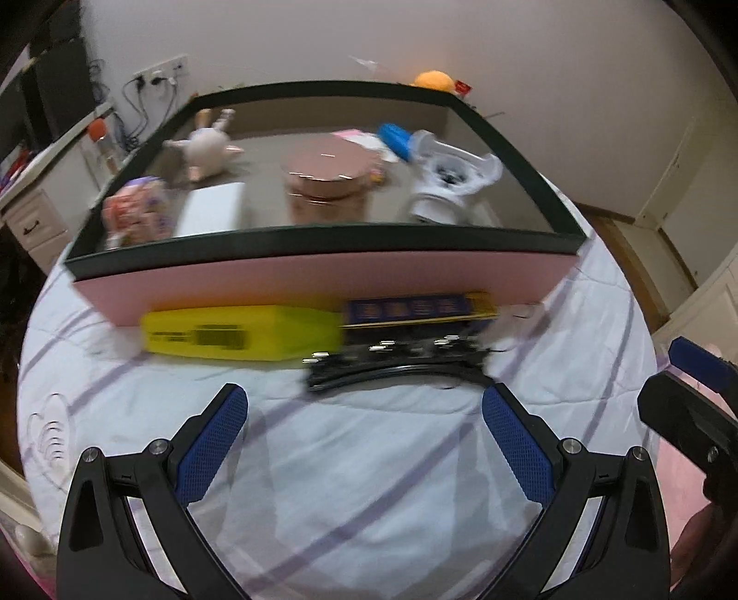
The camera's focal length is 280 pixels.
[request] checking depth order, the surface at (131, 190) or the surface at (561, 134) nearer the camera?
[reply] surface at (131, 190)
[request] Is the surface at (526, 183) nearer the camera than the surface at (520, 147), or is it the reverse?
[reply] surface at (526, 183)
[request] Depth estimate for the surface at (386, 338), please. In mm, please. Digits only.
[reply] 132
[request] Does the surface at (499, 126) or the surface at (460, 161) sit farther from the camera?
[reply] surface at (499, 126)
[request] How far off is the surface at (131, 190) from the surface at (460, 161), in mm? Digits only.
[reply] 204
